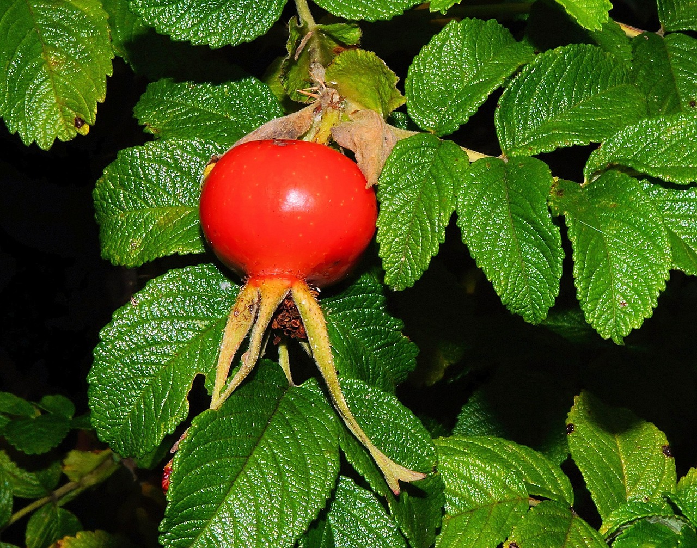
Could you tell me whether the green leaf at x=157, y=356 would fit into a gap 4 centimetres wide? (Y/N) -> Y
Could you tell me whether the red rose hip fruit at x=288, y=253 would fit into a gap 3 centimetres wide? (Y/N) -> Y
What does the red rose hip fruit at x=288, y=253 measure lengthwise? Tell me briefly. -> About 4.9 centimetres.
